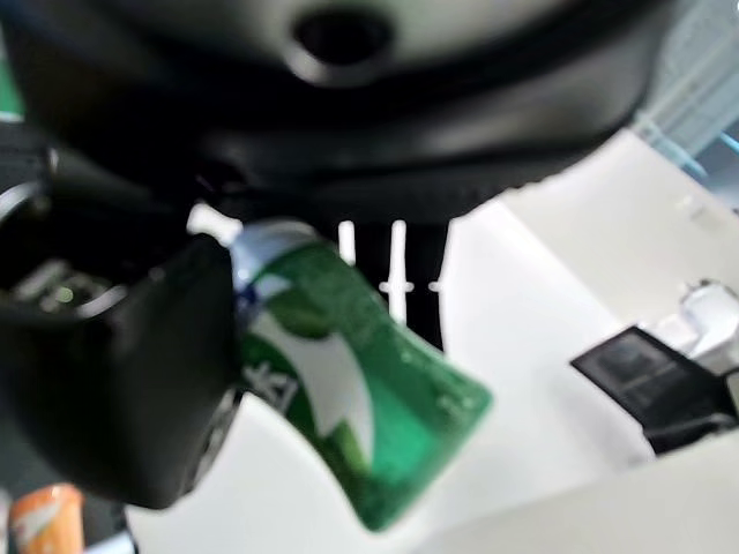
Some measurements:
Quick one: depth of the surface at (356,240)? 13.5 cm or so.
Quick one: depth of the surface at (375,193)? 6.3 cm or so.
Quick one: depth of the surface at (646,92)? 5.2 cm or so.
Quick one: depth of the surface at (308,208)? 6.9 cm or so.
